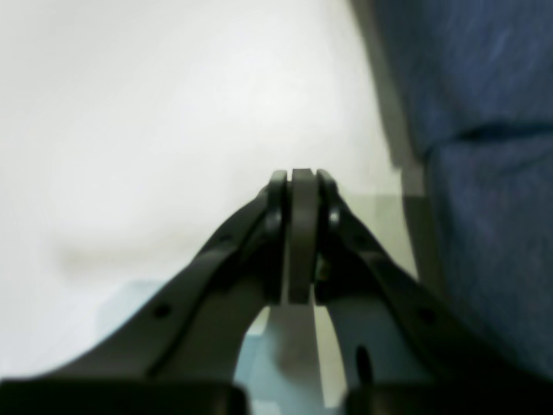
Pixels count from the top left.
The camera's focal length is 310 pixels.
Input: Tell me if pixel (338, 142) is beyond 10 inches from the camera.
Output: no
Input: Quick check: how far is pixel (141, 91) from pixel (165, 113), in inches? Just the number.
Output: 0.5
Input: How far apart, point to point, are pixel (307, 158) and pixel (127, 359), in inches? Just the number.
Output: 4.1
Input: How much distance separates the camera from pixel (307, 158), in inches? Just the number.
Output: 5.4
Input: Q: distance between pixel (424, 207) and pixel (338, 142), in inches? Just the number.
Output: 2.0
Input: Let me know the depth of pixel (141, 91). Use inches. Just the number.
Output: 5.1
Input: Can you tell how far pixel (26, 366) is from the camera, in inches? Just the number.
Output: 5.3
